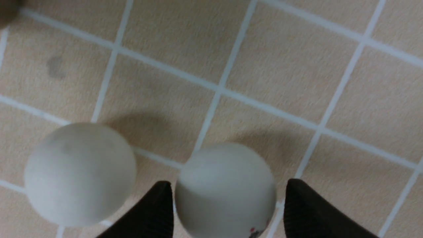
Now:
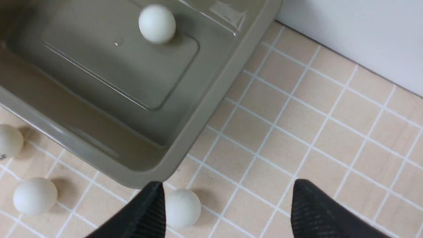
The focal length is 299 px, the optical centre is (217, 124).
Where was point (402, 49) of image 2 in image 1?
out of view
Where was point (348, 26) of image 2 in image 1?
out of view
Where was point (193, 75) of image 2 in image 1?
out of view
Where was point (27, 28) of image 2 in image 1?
out of view
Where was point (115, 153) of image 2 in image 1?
out of view
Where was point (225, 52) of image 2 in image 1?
out of view
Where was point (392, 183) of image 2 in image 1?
out of view
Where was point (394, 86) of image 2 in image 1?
out of view
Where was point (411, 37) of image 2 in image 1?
out of view
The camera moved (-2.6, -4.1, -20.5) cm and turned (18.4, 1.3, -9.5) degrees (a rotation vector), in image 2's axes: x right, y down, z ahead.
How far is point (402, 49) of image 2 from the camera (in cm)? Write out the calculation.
Same point in image 1: out of view, so can't triangulate
Depth ≈ 28.9 cm
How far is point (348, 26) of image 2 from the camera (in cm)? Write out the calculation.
Same point in image 1: out of view, so can't triangulate
Depth ≈ 30.0 cm
